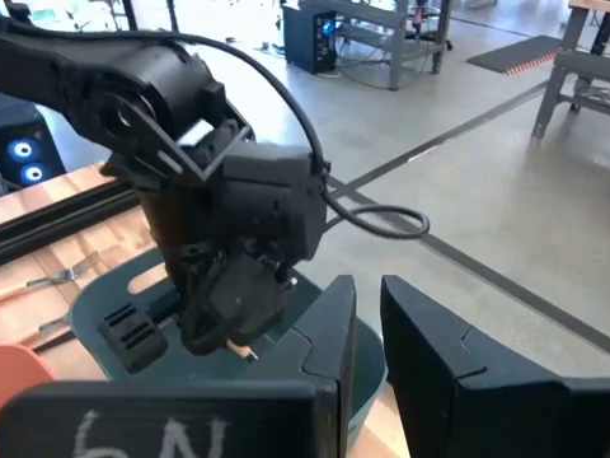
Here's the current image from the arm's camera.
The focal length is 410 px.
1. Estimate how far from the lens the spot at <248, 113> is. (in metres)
It's roughly 3.221 m from the lens.
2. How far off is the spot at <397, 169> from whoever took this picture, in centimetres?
It's about 242.2 cm away.
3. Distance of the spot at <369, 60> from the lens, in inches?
Around 158.6 in.
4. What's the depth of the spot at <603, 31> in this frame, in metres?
Looks like 2.350 m.
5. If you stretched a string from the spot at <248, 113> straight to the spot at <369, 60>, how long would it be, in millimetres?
I'd say 1540 mm.
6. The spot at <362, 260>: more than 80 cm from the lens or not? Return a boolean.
True
